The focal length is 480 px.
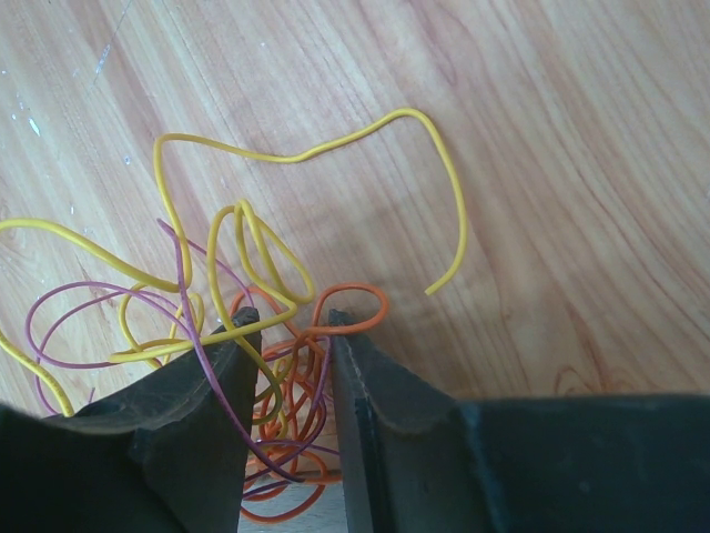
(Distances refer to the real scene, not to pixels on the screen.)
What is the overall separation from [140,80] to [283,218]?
0.073 m

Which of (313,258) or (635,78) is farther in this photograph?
(313,258)

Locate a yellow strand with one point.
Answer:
[294, 158]

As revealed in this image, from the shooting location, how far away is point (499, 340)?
0.441ft

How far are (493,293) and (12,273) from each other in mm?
217

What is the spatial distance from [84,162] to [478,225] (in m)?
0.152

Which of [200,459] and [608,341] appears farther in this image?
[608,341]

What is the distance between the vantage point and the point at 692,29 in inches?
4.11

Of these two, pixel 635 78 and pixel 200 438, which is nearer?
pixel 200 438

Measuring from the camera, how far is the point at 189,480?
71mm

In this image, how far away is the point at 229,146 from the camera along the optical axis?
15.2 centimetres

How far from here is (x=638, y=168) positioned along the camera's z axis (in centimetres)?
11.3

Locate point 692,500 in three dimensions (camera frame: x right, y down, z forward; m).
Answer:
(0.021, 0.014, 0.031)

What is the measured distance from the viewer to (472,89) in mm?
123

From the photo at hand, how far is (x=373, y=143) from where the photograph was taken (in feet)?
0.443

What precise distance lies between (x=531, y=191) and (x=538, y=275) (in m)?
0.022

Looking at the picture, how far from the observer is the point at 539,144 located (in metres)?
0.120

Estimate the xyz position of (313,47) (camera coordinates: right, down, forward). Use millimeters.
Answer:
(-12, -63, 135)
